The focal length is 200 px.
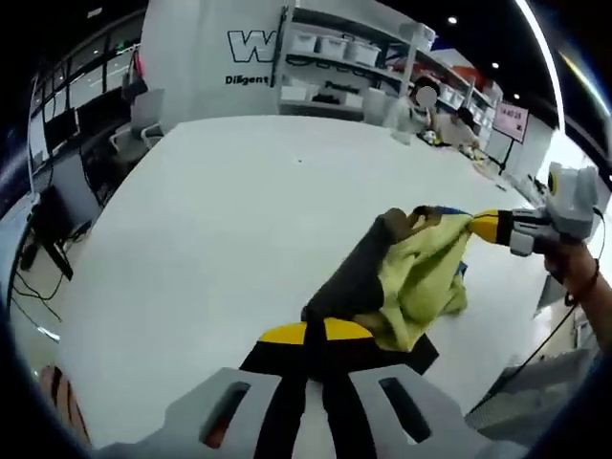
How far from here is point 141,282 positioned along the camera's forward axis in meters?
0.142

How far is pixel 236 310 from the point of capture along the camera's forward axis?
0.157 metres

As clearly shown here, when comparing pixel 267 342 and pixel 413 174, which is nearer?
pixel 267 342

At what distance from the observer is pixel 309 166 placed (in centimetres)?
37.8

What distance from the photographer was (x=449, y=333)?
0.174 metres

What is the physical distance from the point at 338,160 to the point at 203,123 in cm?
41.4

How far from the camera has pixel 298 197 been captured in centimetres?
29.6

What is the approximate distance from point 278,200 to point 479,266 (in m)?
0.383

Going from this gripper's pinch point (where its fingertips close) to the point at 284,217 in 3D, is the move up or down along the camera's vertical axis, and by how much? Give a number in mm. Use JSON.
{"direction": "up", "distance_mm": 66}

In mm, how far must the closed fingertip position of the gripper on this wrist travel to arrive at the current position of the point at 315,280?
70

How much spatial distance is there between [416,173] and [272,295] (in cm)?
54.2

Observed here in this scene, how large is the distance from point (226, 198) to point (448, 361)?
0.344 meters

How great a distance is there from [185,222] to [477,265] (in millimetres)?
480

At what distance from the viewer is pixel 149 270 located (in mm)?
155

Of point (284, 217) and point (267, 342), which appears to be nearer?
point (267, 342)

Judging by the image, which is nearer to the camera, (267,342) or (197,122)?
(267,342)

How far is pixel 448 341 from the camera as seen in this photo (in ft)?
0.541

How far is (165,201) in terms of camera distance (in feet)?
0.747

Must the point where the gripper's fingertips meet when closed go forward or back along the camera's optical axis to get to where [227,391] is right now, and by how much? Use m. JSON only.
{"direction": "back", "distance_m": 0.079}

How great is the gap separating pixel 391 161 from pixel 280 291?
0.520 meters

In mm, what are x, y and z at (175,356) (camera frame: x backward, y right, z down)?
(-110, -108, 101)

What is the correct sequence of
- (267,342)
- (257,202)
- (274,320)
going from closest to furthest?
1. (267,342)
2. (274,320)
3. (257,202)

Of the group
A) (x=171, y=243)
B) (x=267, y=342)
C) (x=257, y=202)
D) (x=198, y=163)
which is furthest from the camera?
(x=198, y=163)

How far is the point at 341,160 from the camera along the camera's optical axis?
1.461 ft

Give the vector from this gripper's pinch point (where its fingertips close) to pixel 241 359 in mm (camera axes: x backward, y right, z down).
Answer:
(-3, -51, 50)

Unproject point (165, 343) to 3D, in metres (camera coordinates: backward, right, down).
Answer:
(-0.114, -0.119, 0.093)

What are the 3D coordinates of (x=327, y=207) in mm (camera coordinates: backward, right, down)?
(-292, 24, -31)
